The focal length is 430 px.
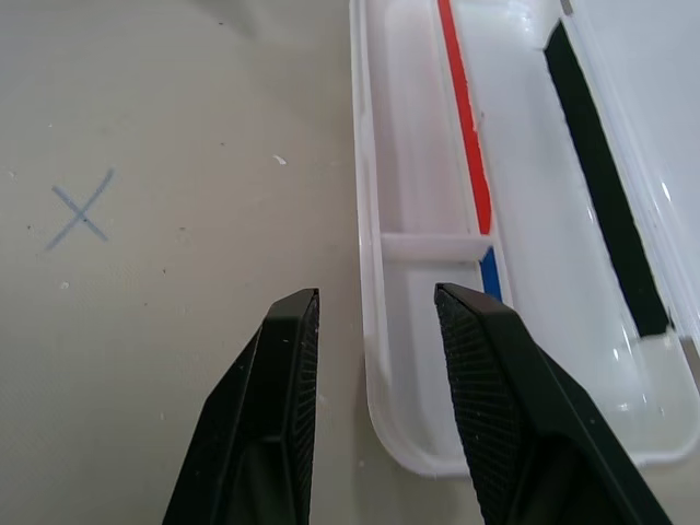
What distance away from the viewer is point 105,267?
138 mm

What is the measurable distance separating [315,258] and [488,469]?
87mm

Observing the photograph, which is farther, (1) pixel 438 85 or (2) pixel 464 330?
(1) pixel 438 85

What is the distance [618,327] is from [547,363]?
0.092 m

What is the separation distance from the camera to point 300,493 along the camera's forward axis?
0.064 m

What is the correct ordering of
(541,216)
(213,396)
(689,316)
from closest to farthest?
1. (213,396)
2. (689,316)
3. (541,216)

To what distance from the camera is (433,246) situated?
138mm

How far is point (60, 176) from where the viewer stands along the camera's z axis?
151mm

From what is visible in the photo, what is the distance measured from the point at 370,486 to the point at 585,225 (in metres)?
0.114

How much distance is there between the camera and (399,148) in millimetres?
162

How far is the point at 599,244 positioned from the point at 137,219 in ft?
0.522

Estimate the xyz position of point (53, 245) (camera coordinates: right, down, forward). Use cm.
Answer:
(-9.6, -0.5, 14.1)

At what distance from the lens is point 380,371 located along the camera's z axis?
4.13 inches

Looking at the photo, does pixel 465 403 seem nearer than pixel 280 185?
Yes

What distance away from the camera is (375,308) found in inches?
4.56

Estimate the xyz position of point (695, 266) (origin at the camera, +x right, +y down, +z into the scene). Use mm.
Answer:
(99, 1, 120)

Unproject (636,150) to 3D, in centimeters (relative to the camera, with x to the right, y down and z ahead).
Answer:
(9.3, -3.5, 13.6)

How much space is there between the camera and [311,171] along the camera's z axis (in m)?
0.156

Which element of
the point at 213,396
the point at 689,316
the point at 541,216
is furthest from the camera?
the point at 541,216

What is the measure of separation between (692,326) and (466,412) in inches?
3.27

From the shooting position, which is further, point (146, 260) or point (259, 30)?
point (259, 30)

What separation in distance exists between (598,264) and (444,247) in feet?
0.179

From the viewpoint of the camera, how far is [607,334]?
137 millimetres
